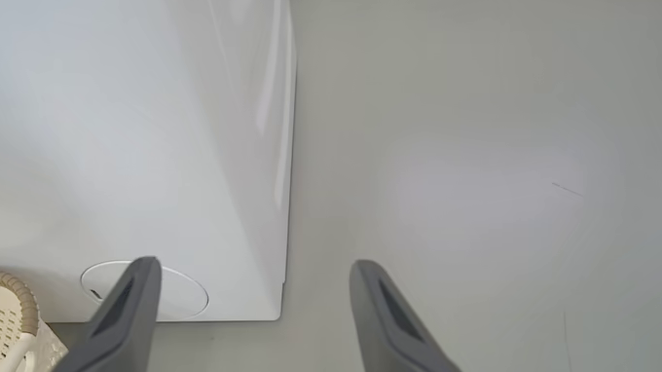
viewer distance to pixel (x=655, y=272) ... 44.7 centimetres
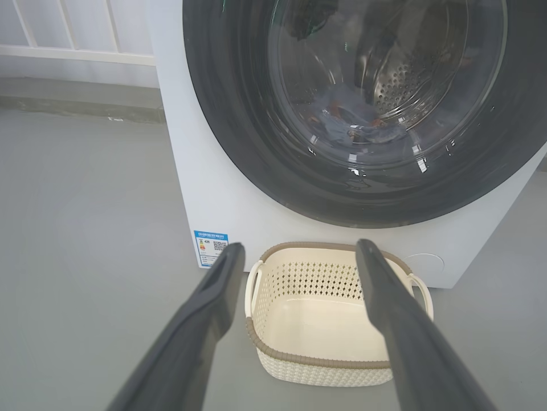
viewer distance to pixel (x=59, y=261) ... 69.0 centimetres
